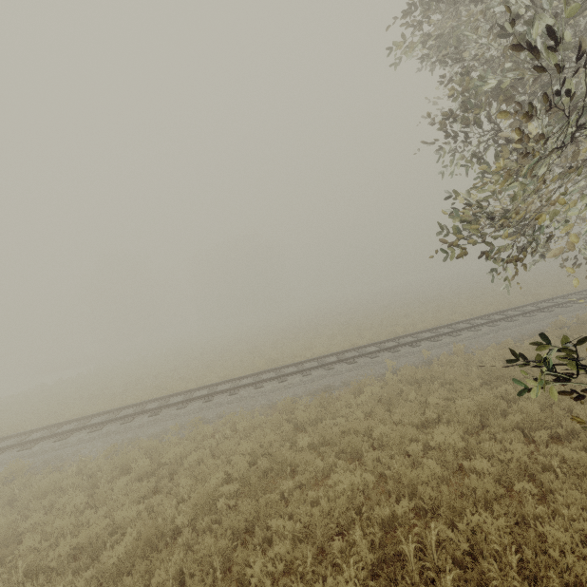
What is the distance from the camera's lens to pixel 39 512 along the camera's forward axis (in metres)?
8.04

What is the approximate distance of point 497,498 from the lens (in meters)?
5.39

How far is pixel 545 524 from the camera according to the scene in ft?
13.6

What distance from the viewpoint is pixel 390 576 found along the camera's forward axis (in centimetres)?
414

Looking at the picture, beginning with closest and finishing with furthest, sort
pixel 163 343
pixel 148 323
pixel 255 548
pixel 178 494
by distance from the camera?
pixel 255 548
pixel 178 494
pixel 163 343
pixel 148 323

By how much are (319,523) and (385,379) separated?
7.42 m

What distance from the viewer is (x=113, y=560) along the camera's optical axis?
5542 millimetres

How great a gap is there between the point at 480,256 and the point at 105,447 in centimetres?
1276

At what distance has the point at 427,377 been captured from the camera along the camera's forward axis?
10.9 m

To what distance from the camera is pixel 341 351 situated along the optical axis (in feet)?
51.6

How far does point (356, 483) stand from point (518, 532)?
2.63m

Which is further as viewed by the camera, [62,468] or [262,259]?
[262,259]

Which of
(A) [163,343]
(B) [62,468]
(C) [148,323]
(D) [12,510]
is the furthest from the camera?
(C) [148,323]

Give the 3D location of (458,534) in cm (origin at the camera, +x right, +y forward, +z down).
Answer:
(238, 439, 347)

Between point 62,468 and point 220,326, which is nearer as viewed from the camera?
point 62,468

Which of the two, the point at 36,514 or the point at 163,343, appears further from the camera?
the point at 163,343

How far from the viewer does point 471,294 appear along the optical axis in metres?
29.1

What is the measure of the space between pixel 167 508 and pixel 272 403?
539cm
